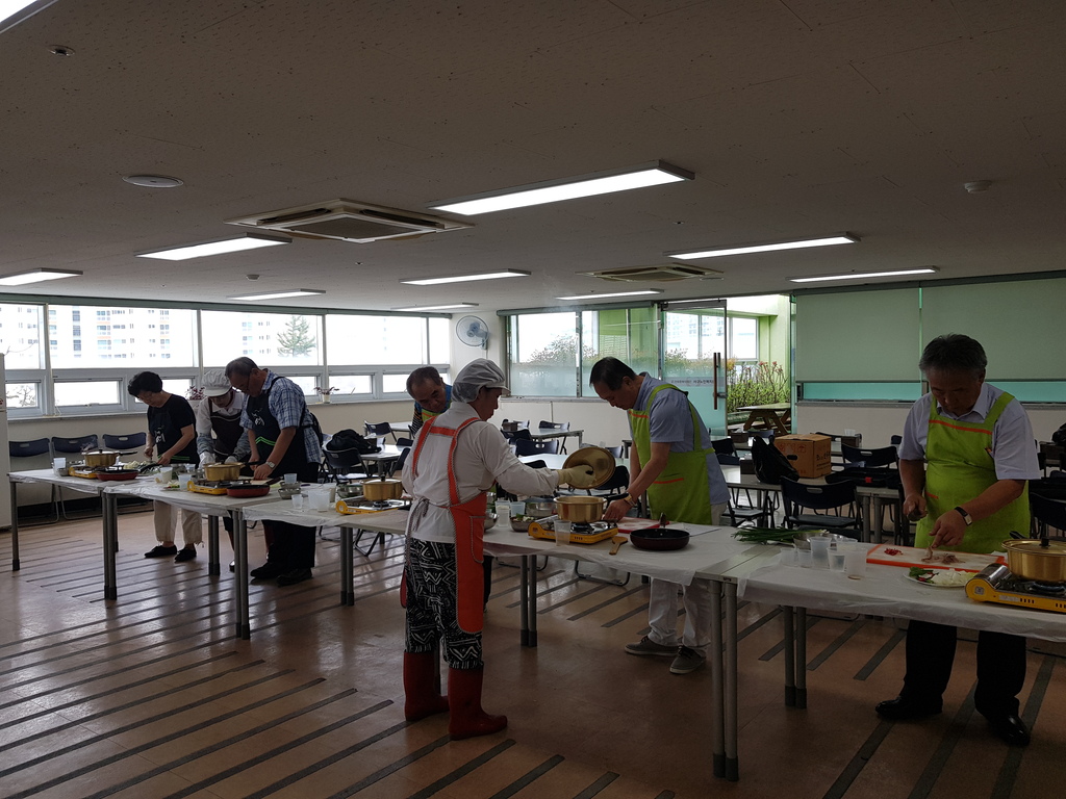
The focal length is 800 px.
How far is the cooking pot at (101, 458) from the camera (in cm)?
624.4
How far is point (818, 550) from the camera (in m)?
3.049
